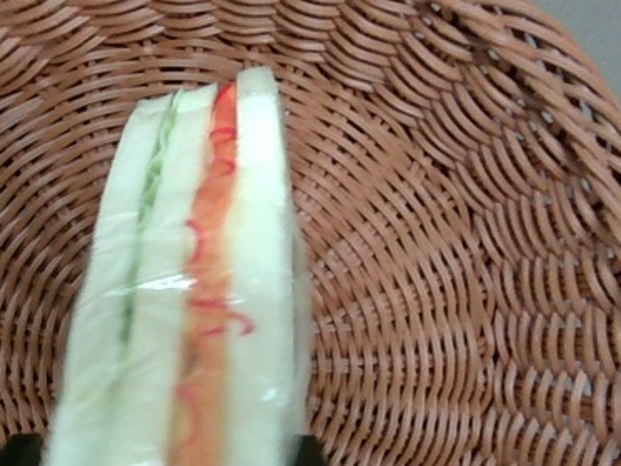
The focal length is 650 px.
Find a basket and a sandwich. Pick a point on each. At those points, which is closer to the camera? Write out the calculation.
Basket: at (476, 248), depth ≈ 22.0 cm
Sandwich: at (180, 365), depth ≈ 14.1 cm
Depths: 14.1 < 22.0
Answer: sandwich
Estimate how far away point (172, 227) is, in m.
0.157
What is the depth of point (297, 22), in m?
0.199
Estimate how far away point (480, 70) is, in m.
0.181
